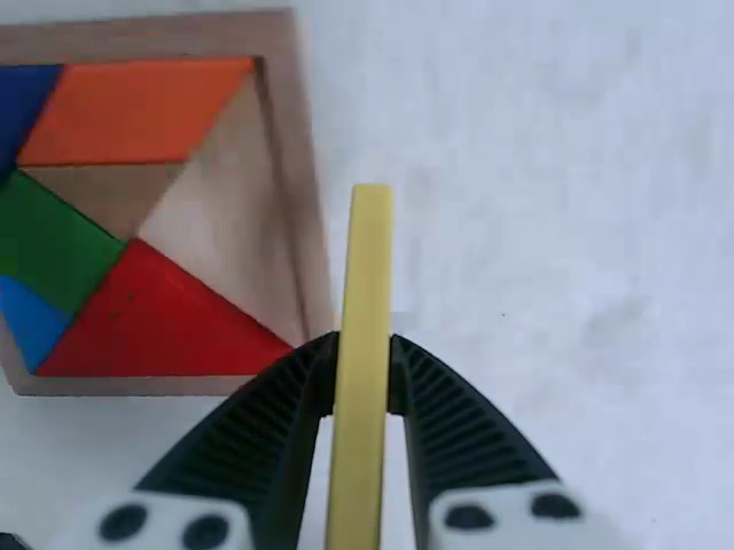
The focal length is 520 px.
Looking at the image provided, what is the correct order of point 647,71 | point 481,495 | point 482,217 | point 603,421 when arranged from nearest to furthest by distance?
1. point 481,495
2. point 647,71
3. point 482,217
4. point 603,421

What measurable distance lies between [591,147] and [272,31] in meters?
0.094

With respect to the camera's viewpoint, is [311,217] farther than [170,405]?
No

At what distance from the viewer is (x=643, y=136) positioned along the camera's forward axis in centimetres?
14.6

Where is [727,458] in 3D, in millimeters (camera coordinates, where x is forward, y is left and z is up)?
(207, -146, -77)

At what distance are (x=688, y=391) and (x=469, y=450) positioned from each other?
142mm

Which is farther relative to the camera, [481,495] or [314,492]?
[314,492]

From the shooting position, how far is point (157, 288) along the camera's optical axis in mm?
178

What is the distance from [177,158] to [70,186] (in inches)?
1.42

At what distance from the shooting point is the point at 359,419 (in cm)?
10.8

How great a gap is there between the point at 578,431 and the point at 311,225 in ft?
0.434

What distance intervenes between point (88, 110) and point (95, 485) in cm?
17.1

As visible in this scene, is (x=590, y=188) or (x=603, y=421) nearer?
(x=590, y=188)

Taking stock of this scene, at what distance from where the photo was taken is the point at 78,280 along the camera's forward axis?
17.8cm

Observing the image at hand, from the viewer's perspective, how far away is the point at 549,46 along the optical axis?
135 mm

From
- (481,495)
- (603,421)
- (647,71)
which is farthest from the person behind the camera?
(603,421)

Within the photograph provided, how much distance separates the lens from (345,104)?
146 millimetres

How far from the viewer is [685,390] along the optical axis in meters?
0.190

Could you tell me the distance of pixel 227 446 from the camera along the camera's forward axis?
9.1 centimetres

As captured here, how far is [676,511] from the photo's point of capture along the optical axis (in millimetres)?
225

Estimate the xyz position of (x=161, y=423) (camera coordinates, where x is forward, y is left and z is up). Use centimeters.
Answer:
(21.4, 8.1, -6.4)

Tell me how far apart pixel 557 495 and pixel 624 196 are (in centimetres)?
10.7

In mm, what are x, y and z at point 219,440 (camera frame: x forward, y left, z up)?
(92, 25, -31)
